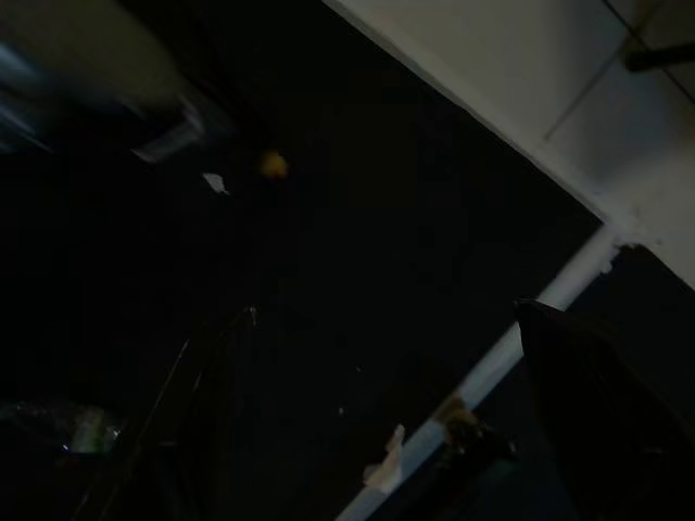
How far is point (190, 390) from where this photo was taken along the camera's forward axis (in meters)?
0.074

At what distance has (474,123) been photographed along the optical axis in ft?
2.170

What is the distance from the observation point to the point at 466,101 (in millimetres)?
663

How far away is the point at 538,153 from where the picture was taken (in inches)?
27.11
